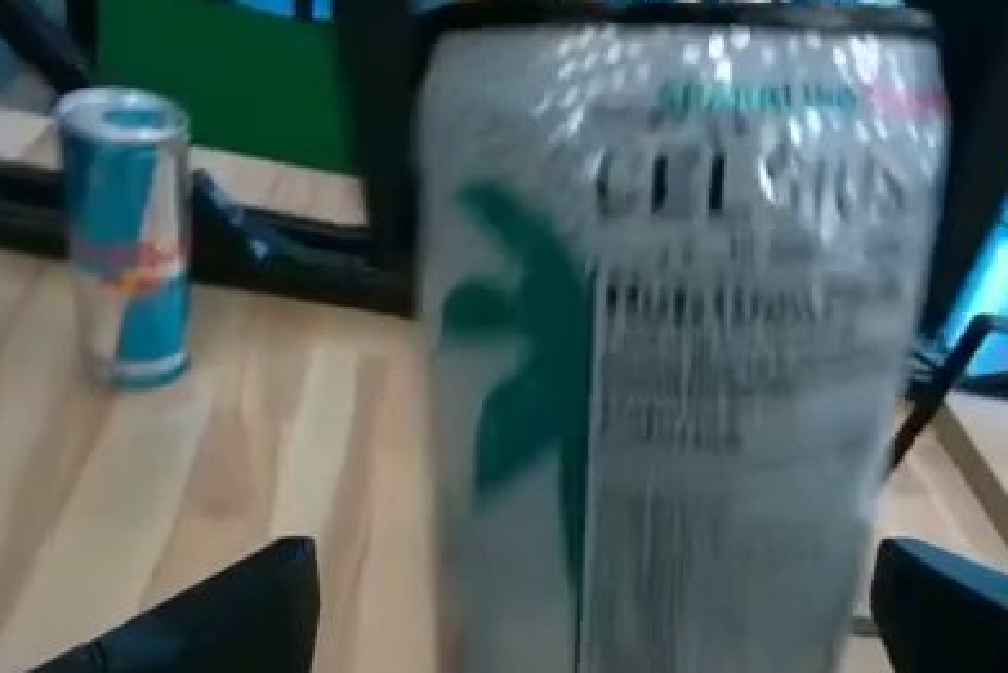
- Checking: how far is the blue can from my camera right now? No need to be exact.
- 35cm
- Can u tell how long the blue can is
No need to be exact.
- 14cm
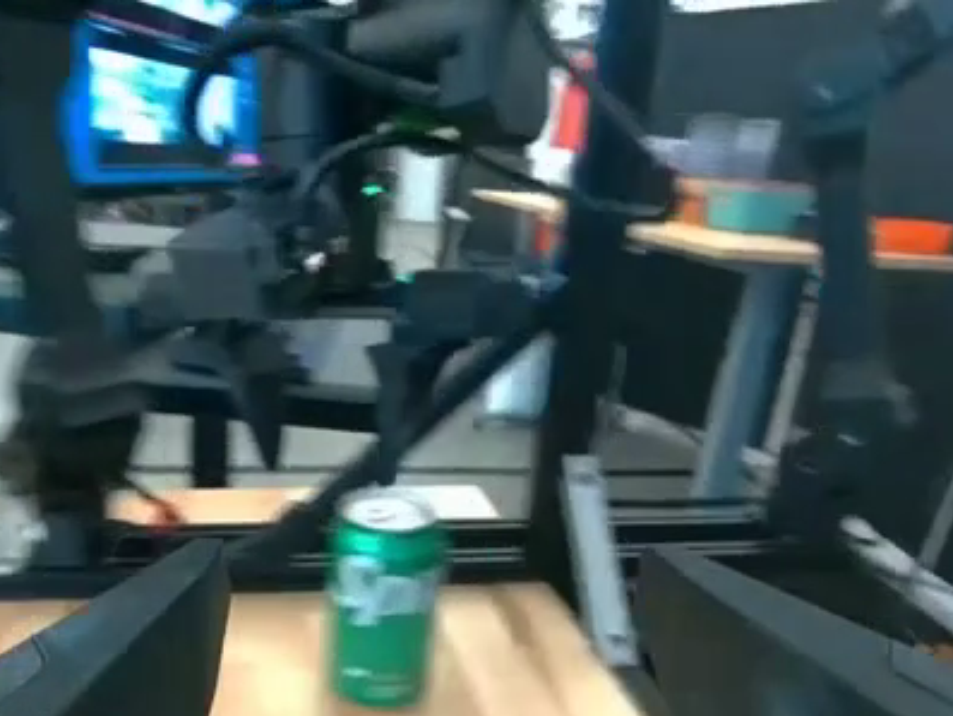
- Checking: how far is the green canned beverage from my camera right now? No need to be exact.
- 42cm
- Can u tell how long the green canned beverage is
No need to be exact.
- 13cm
